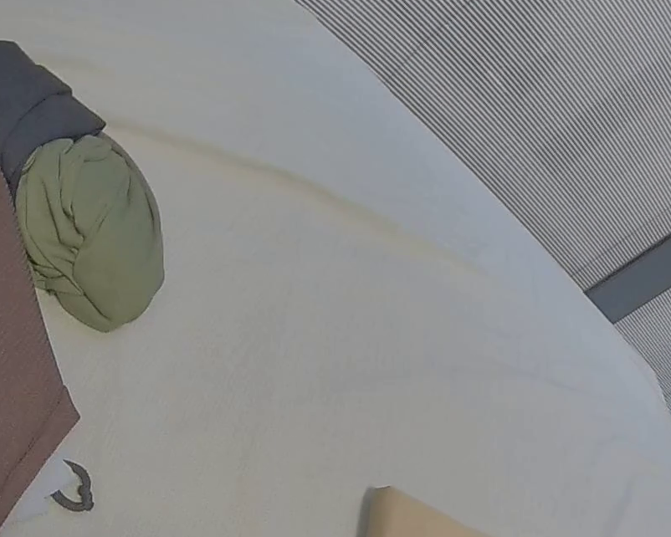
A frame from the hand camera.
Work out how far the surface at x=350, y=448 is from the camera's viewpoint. 12.4in
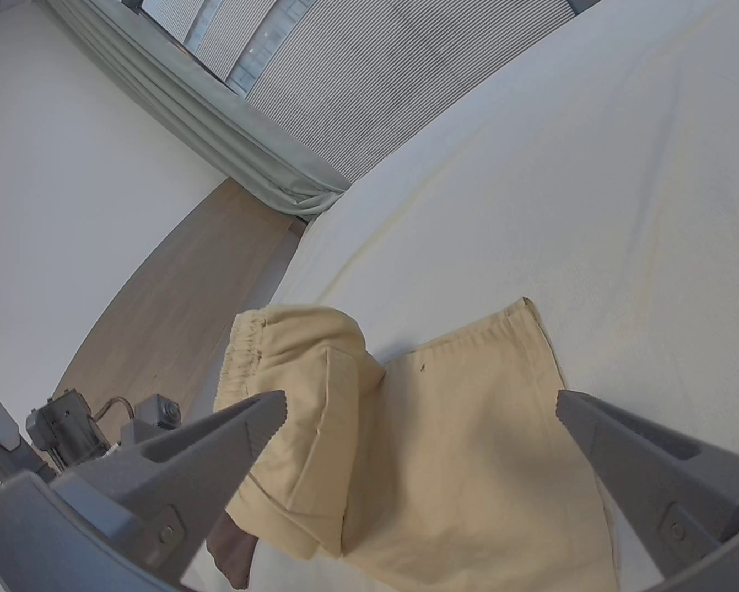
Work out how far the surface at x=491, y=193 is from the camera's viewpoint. 15.3in
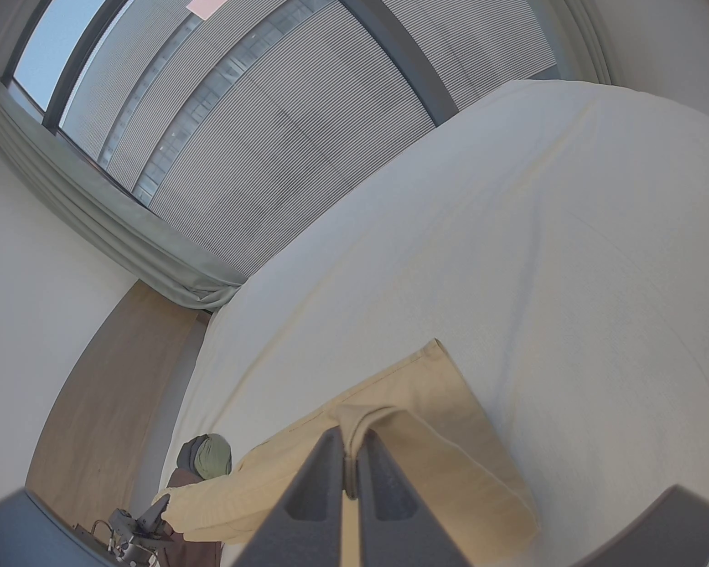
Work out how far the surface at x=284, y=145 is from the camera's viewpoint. 38.5in
